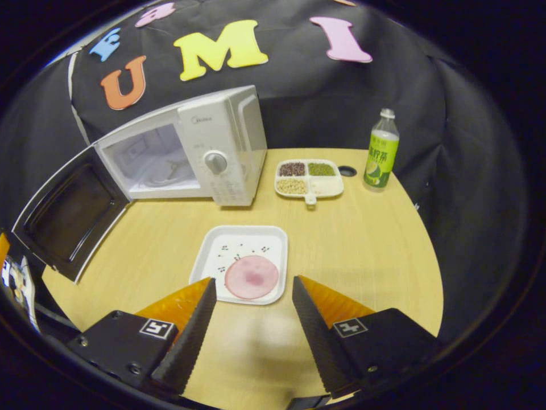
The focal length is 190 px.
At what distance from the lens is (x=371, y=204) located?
1.152 ft

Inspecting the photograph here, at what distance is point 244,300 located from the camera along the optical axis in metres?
0.227

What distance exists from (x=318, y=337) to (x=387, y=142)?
359 mm

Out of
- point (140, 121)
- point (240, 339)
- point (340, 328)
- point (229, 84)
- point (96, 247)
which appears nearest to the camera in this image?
point (340, 328)

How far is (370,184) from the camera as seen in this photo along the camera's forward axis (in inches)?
14.75

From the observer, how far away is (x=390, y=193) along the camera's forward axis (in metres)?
0.368

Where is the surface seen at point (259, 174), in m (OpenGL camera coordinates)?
(-0.032, 0.085, -0.439)

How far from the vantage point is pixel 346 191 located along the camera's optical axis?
39.2 centimetres

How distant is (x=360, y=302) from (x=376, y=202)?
24.2cm

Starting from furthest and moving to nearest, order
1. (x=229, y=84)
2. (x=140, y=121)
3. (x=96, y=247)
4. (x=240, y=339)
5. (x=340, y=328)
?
1. (x=229, y=84)
2. (x=96, y=247)
3. (x=140, y=121)
4. (x=240, y=339)
5. (x=340, y=328)

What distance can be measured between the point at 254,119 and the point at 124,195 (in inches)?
17.76

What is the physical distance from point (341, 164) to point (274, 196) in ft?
0.766

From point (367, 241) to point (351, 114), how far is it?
530mm

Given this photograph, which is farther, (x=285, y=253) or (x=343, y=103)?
(x=343, y=103)

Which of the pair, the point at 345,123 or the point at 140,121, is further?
the point at 345,123

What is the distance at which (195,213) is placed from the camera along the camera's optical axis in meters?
0.389

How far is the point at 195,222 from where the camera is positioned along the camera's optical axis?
1.202 ft

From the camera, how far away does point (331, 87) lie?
48.5 centimetres

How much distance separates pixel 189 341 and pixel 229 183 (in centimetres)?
29.7

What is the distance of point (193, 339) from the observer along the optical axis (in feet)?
0.206

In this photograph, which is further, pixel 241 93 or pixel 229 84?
pixel 229 84

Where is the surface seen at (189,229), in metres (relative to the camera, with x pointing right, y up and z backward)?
(-0.175, -0.059, -0.352)

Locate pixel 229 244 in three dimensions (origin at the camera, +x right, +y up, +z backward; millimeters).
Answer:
(-77, -80, -314)
